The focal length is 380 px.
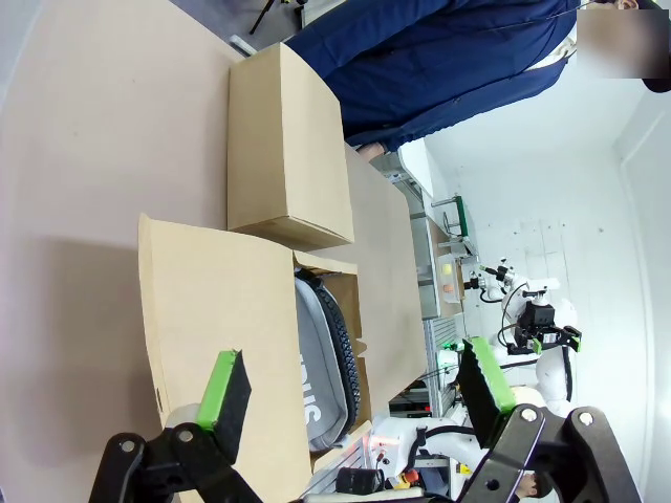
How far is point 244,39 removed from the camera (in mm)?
1829

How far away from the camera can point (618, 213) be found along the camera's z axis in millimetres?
2923

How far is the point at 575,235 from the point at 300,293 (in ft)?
11.617

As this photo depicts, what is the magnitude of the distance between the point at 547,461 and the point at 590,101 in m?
3.357

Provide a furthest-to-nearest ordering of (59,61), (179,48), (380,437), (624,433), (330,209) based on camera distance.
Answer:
(624,433) > (380,437) > (330,209) > (179,48) > (59,61)

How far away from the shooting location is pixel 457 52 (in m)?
0.694

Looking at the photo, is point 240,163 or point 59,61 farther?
point 240,163

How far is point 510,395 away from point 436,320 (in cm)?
221.0

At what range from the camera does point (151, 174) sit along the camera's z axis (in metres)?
0.332

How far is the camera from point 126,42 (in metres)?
0.303

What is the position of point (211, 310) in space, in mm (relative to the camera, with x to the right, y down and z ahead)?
(-88, 38, 258)

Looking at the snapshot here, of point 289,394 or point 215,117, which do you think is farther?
point 215,117

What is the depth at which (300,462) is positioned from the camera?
327mm

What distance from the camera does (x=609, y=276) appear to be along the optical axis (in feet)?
9.564

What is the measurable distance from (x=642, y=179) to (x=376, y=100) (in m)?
3.333

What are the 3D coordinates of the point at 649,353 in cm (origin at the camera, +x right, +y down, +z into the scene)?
(291.3, 89.6, 258.1)

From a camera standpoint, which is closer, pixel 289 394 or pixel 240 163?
pixel 289 394

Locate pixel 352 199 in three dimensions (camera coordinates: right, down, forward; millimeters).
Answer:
(37, -123, 807)

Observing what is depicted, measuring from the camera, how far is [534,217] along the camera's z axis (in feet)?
10.759

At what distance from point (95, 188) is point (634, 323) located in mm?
3929

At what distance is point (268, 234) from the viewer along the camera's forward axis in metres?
0.452

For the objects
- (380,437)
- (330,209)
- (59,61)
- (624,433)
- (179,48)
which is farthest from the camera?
(624,433)

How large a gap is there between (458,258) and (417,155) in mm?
1063
